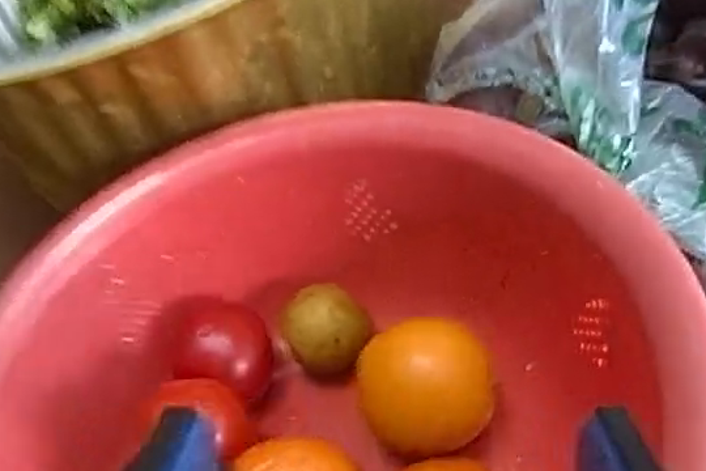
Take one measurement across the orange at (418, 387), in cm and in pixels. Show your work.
True size ≈ 3.4 cm
Endpoints: (360, 399), (492, 374)
Size in the image = √((492 − 360)² + (399 − 374)²) = 134 px
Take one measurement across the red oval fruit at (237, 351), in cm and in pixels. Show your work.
True size ≈ 2.9 cm
Endpoints: (181, 329), (272, 365)
Size in the image = √((272 − 181)² + (365 − 329)²) = 98 px
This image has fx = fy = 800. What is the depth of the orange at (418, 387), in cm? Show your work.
Distance from the camera = focal length × true size ÷ size in the image = 800 × 3.4 ÷ 134 = 20.3 cm
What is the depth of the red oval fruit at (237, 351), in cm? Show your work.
Distance from the camera = focal length × true size ÷ size in the image = 800 × 2.9 ÷ 98 = 23.7 cm
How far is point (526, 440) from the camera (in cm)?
20.8
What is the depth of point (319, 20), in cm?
24.8
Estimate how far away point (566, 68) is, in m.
0.222
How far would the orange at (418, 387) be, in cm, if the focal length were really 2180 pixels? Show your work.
Distance from the camera = focal length × true size ÷ size in the image = 2180 × 3.4 ÷ 134 = 55.3 cm
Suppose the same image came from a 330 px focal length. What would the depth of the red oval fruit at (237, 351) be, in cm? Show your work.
Distance from the camera = focal length × true size ÷ size in the image = 330 × 2.9 ÷ 98 = 9.8 cm
